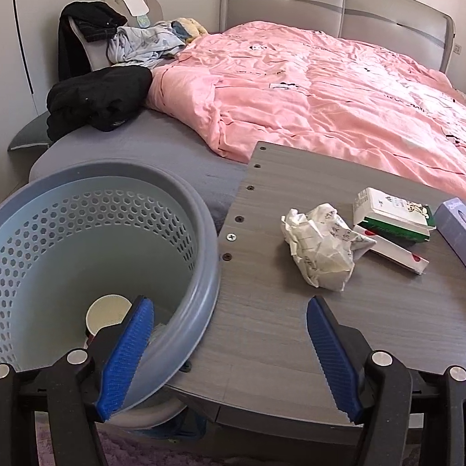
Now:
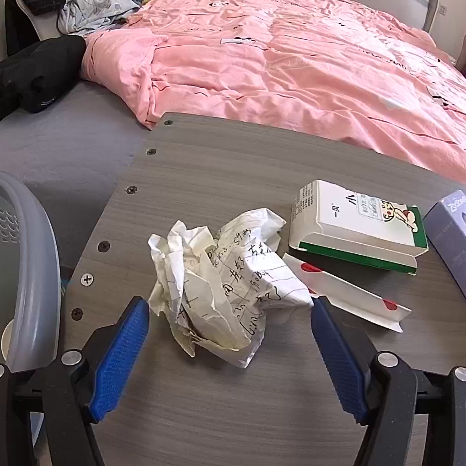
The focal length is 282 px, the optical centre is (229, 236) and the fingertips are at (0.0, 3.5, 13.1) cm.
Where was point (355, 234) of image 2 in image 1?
[393, 216]
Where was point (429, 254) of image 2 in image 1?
[438, 237]
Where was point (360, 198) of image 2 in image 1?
[393, 198]
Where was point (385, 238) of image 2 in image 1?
[410, 220]
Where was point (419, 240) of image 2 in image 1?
[430, 223]
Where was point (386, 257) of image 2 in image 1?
[412, 229]
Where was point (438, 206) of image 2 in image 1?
[442, 206]
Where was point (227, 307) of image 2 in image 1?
[340, 247]
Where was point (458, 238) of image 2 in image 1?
[456, 226]
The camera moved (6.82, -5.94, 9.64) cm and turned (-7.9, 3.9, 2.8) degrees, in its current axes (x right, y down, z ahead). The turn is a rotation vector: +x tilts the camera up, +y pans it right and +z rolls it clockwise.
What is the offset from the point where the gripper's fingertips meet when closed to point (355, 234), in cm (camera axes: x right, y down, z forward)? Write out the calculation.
Same point in image 1: (393, 216)
Lens distortion: too large to triangulate
Depth ~ 14.8 cm
Right of the camera ~ 7.1 cm
Down from the camera ~ -0.1 cm
From the fingertips = (right, down, depth) - fingertips = (7.1, -0.1, 14.8) - (0.0, 3.5, 13.1) = (7.1, -3.6, 1.7) cm
If I closed now, would that point be between the fingertips? no
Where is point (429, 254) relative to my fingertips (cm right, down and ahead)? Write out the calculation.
Same point in image 1: (438, 237)
Lens distortion: too large to triangulate
Depth ~ 17.4 cm
Right of the camera ~ 15.1 cm
Down from the camera ~ 1.3 cm
From the fingertips = (right, down, depth) - fingertips = (15.1, 1.3, 17.4) - (0.0, 3.5, 13.1) = (15.1, -2.2, 4.3) cm
If I closed now, would that point be between the fingertips? no
